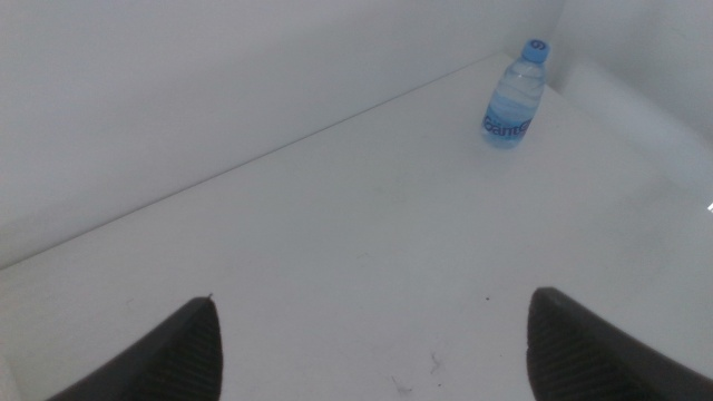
what depth is pixel x=511, y=150 at
Report lengths in centimetres.
75.9
Could you estimate how far pixel x=62, y=49 is from the camera (centimetres)?
46.6
Work out which of pixel x=39, y=95 and pixel x=164, y=131 is closer to the camera.
pixel x=39, y=95
Check whether the distance from the camera to pixel x=484, y=212 is below 160 centimetres. True or false?
true
Tell me the distance from the viewpoint to pixel x=506, y=89. Report lengths in centimetres.
67.2
What distance separates pixel x=420, y=189 from the camera (centimetres)?
71.4
